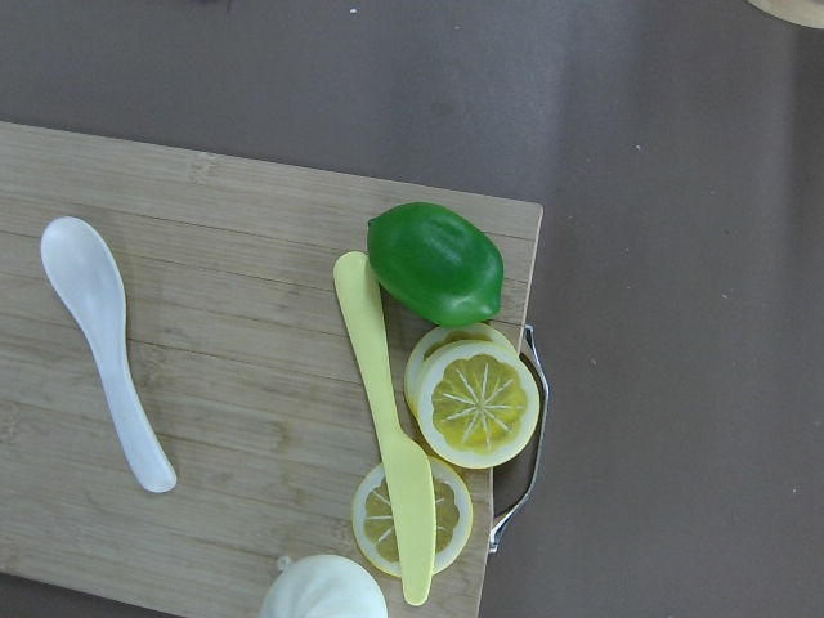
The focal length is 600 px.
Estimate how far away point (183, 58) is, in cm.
35.4
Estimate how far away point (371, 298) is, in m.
0.301
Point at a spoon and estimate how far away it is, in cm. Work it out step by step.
Pixel: (79, 263)
Opposite edges: (59, 217), (174, 484)
Size in pixels = √((174 − 59)² + (484 − 217)²) = 291 px
Real size ≈ 15.0 cm
Distance from the camera = focal length × real size / size in pixels = 600 × 15.0 / 291 = 30.9 cm
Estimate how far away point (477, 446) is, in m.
0.279
